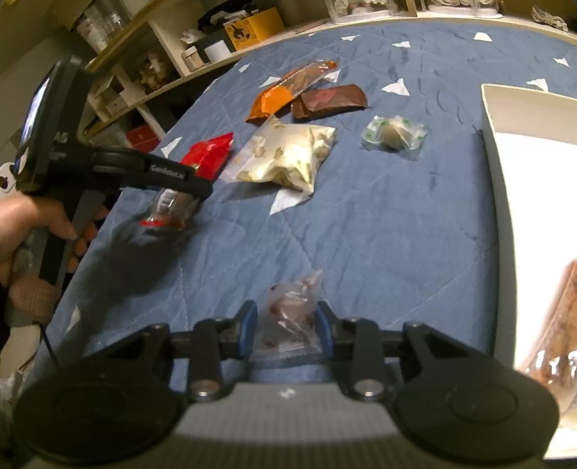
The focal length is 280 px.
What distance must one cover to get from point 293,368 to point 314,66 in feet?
1.138

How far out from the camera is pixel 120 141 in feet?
4.067

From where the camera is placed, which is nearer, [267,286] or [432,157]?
[267,286]

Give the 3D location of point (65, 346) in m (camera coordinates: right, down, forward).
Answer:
(-0.246, 0.120, 0.213)

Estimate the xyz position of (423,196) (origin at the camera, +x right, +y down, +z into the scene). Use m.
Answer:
(0.103, -0.030, 0.193)

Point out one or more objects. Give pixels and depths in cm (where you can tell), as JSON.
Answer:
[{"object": "small clear-wrapped snack", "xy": [291, 315]}, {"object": "white box", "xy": [511, 177], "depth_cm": 16.8}]

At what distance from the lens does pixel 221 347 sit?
0.089 m

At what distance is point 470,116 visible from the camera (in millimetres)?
221

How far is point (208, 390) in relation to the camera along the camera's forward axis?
0.178 ft

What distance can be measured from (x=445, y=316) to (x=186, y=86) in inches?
38.70

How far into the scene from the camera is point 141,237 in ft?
0.895

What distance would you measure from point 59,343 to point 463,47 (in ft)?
2.241

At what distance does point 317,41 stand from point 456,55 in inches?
10.67

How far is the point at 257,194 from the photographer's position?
254mm

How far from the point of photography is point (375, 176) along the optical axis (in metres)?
0.221

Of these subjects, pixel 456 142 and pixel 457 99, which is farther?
pixel 457 99

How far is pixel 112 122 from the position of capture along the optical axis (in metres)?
1.117

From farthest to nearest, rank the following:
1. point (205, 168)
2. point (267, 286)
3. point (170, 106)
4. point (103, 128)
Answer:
point (103, 128)
point (170, 106)
point (205, 168)
point (267, 286)
